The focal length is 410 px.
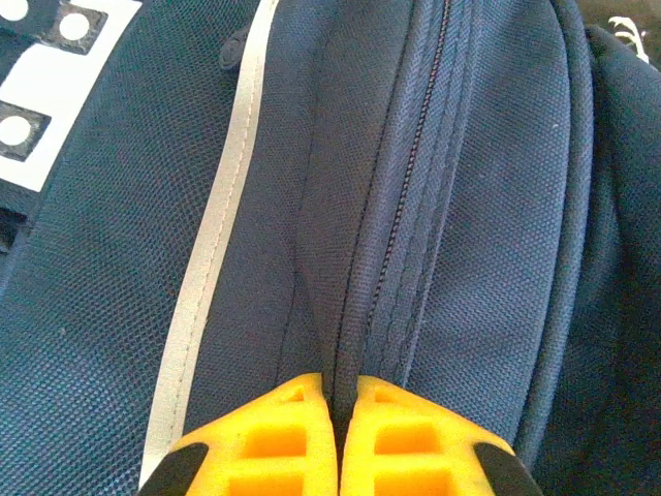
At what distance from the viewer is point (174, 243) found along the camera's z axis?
0.127 metres

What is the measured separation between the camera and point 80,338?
0.398 feet

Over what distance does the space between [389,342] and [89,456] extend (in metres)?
0.093

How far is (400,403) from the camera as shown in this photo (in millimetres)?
77

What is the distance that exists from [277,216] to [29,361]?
0.280 ft

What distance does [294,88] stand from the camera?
0.128m

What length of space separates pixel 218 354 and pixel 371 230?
0.063m

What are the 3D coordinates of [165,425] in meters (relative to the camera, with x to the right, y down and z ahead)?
(-0.046, 0.050, 0.115)

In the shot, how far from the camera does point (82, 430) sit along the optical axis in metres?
0.115

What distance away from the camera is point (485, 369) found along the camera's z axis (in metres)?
0.102

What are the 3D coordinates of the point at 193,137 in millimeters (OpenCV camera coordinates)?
(-45, -37, 136)

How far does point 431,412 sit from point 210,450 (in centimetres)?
3.9

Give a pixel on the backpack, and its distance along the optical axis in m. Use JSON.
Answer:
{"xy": [465, 258], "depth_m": 0.106}

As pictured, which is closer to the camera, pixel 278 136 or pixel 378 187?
pixel 378 187

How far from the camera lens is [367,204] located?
0.291ft

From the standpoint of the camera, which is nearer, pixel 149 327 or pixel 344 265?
pixel 344 265

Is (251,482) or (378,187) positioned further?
(378,187)

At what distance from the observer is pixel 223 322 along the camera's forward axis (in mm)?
120
